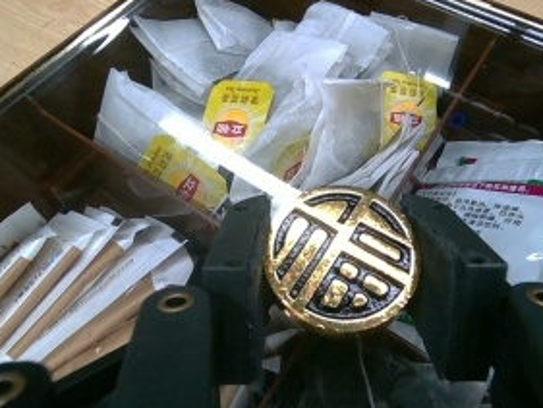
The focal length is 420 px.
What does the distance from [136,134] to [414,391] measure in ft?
0.40

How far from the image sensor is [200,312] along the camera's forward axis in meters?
0.07

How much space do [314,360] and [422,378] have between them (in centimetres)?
2.6

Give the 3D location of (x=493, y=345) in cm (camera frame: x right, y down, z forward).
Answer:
(3.8, 2.4, 7.0)

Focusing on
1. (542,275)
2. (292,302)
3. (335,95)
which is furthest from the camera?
(335,95)

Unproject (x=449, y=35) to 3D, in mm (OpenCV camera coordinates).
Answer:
(72, -68, 164)

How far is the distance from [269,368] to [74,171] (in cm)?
11.6

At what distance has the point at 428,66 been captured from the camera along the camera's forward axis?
169mm

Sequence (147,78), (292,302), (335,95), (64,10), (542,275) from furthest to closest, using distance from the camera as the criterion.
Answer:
(64,10)
(147,78)
(335,95)
(542,275)
(292,302)

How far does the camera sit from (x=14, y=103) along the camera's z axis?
144mm

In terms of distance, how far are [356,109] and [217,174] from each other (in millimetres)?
54

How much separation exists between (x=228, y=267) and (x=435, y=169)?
0.13 m

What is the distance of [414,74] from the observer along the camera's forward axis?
0.17m

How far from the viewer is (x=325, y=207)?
0.297 feet

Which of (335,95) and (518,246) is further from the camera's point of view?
(335,95)

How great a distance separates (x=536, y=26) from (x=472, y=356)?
13.2 cm

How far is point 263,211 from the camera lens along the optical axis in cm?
9.4

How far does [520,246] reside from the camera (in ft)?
0.41

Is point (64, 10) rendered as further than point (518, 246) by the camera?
Yes

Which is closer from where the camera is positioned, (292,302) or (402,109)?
(292,302)

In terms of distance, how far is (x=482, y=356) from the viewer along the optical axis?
0.234 ft

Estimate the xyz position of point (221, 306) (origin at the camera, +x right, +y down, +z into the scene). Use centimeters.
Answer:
(-0.8, 1.7, 7.2)

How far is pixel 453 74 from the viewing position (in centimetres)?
16.8
